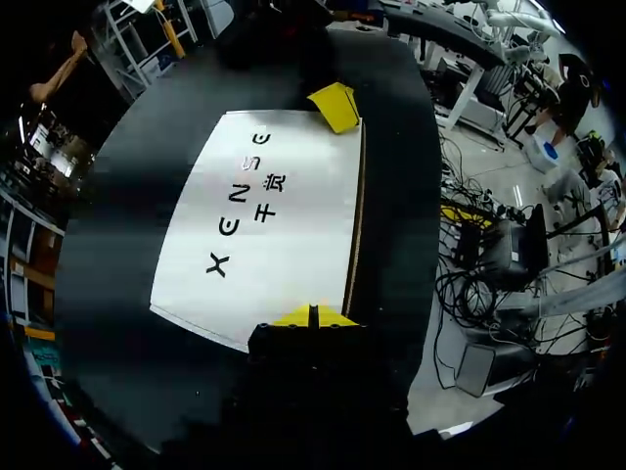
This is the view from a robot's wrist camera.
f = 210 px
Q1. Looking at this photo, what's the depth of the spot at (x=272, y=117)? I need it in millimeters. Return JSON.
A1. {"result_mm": 167}

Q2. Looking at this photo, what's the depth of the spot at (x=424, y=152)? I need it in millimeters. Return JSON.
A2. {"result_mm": 195}

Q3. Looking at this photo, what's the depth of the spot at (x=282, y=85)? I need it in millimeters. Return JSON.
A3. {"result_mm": 242}

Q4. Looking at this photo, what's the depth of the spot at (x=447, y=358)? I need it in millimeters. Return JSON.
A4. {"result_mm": 640}

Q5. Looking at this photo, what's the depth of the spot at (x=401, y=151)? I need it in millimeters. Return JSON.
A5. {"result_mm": 195}

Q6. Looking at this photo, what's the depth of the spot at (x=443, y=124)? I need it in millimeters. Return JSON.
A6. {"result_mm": 1159}

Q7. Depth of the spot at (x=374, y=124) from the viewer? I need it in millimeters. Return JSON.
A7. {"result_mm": 208}

